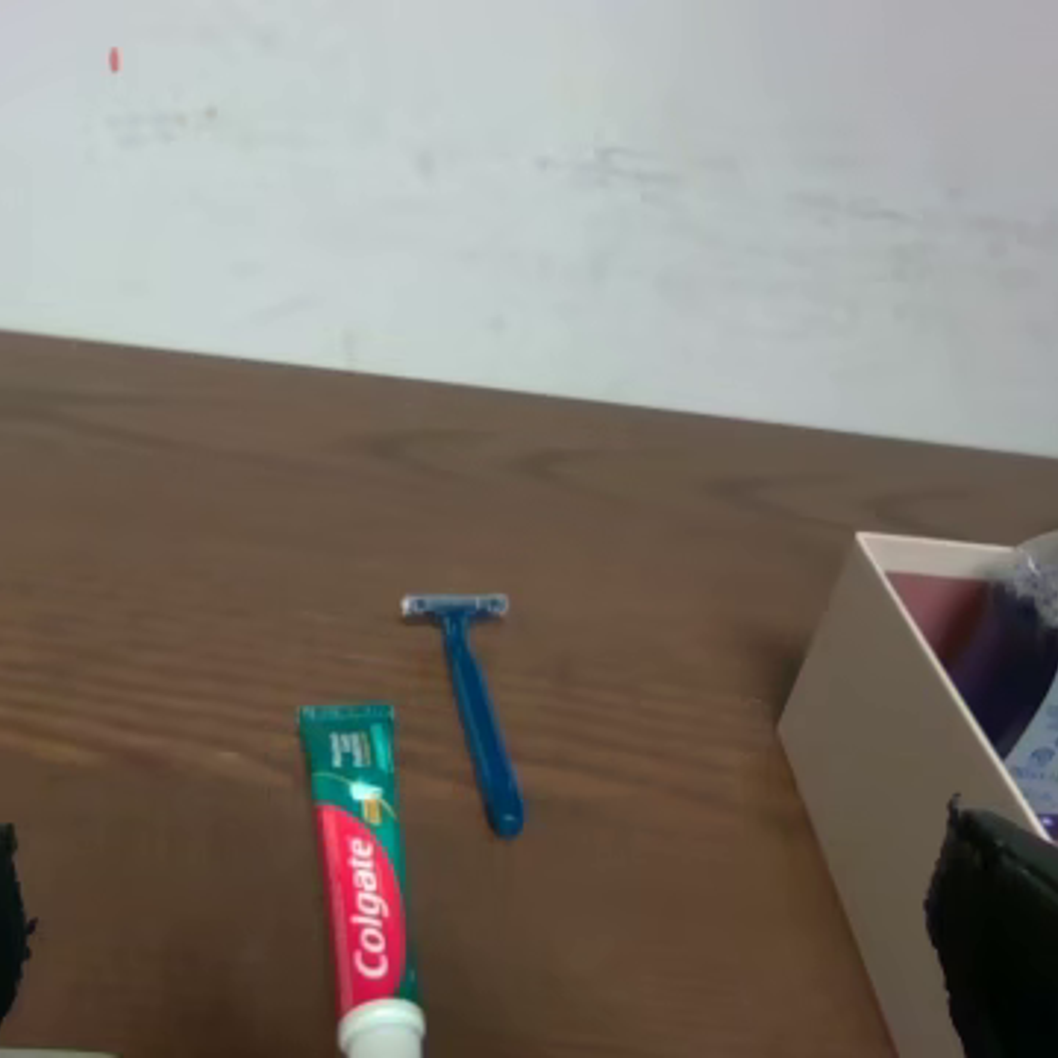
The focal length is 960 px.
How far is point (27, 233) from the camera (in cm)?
57.5
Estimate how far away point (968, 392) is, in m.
0.616
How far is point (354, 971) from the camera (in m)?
0.244
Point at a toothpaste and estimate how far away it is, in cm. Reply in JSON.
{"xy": [345, 730], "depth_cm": 32.6}
